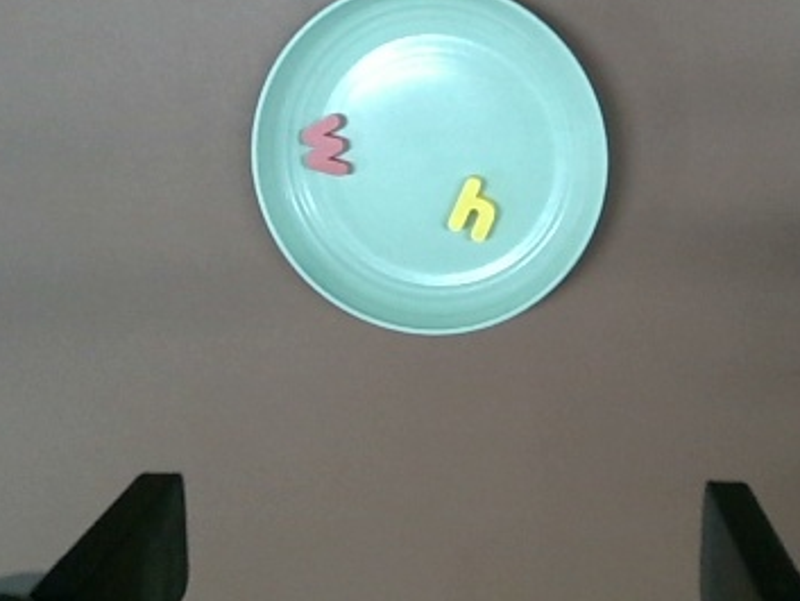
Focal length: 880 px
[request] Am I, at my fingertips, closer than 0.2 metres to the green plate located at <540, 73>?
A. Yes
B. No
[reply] B
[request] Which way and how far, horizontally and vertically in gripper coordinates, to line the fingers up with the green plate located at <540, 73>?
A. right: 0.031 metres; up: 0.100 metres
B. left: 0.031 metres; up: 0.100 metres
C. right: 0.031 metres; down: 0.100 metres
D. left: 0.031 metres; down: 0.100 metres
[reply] A
